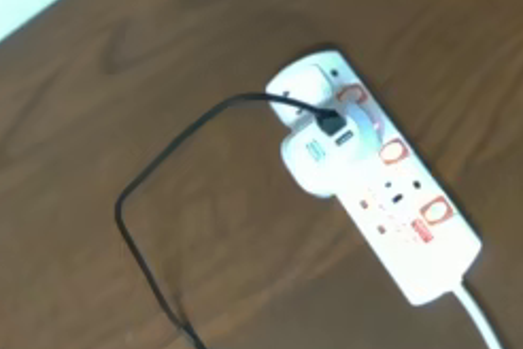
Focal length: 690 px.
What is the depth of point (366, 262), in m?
0.518
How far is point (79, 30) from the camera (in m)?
0.637
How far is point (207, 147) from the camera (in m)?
0.575
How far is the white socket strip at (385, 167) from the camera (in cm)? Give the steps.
Actual size ≈ 6.6 cm
Endpoints: (340, 199), (413, 148)
Size in the image = √((413 − 340)² + (199 − 148)²) = 89 px
Distance = focal length × actual size ÷ size in the image = 690 × 6.6 ÷ 89 = 51.2 cm
